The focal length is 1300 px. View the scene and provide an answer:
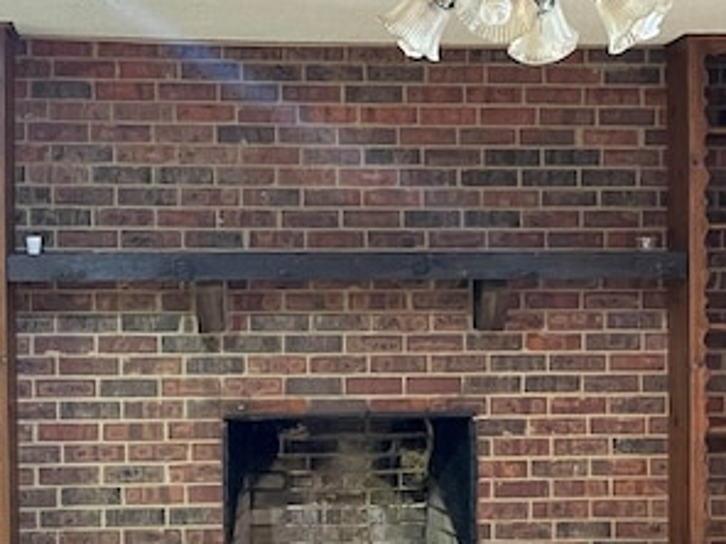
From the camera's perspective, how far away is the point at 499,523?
4.81 meters

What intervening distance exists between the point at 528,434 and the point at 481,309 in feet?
1.70

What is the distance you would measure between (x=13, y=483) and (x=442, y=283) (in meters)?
1.70

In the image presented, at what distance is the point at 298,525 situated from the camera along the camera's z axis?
496cm

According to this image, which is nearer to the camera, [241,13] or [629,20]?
[629,20]

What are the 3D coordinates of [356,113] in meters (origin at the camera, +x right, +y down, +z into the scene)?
(-0.02, -0.58, 4.84)

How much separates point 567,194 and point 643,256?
0.42 meters

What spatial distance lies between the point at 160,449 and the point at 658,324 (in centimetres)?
192

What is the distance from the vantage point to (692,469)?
4635 millimetres

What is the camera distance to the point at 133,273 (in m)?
4.50

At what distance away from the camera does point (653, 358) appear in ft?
16.0

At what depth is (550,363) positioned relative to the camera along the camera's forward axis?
4.86m

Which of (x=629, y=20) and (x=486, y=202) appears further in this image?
(x=486, y=202)

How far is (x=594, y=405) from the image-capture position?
486 centimetres

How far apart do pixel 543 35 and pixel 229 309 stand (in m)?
2.72

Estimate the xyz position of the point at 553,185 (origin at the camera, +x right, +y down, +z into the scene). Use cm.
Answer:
(71, -33, 488)

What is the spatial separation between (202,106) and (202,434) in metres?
1.20

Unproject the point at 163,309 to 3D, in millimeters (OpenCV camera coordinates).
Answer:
(-732, 141, 4789)

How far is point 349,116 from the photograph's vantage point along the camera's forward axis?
191 inches

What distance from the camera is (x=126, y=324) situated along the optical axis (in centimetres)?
477
